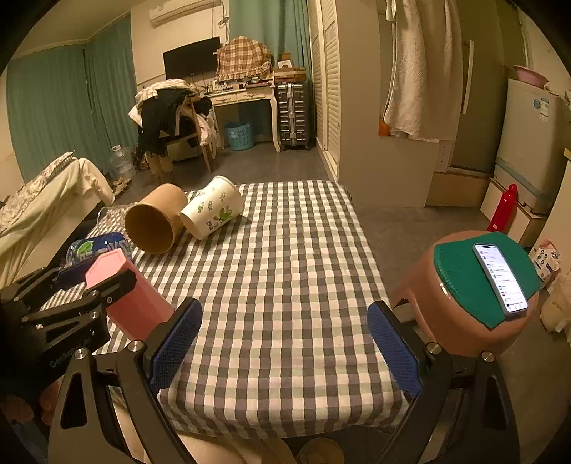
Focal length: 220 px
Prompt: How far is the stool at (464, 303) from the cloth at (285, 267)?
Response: The estimated distance from the cloth at (285, 267) to the stool at (464, 303) is 27.1cm.

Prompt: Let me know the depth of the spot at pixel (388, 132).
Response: The camera is separated from the spot at pixel (388, 132) by 94.3cm.

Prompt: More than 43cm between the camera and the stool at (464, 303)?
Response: No.

